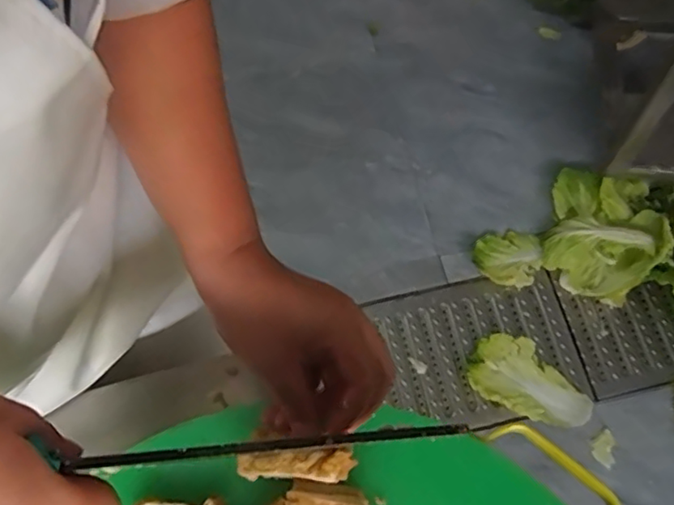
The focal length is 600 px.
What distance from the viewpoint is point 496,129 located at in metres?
1.60

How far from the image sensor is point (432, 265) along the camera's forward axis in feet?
4.49

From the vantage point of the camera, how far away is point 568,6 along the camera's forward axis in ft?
5.45

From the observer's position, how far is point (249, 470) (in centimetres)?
33.5

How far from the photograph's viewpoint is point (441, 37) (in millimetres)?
1729

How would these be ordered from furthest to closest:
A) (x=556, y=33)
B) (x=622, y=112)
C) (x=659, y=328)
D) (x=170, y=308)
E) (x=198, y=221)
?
(x=556, y=33) > (x=622, y=112) > (x=659, y=328) > (x=170, y=308) > (x=198, y=221)

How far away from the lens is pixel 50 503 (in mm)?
223

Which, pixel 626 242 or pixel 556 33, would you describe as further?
pixel 556 33

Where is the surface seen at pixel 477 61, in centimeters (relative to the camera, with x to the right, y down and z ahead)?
(39.7, -53.7, 168.6)

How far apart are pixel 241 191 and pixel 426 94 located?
1362 millimetres

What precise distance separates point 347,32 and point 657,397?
1.28 meters

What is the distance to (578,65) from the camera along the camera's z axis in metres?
1.56

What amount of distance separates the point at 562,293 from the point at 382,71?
0.80 metres

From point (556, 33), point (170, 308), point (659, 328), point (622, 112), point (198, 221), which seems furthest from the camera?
point (556, 33)

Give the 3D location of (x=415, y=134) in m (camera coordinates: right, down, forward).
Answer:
(0.203, -0.303, 1.546)

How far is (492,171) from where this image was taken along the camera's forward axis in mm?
1541

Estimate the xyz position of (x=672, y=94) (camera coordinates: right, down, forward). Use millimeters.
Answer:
(570, -269, 996)

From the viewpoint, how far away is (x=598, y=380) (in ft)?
3.94

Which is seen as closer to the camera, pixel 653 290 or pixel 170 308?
pixel 170 308

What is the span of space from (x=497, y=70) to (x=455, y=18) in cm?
23.2

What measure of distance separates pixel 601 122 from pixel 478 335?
633 millimetres

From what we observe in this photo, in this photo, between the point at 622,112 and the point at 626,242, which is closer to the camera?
the point at 626,242

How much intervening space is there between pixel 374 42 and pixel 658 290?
102.1cm
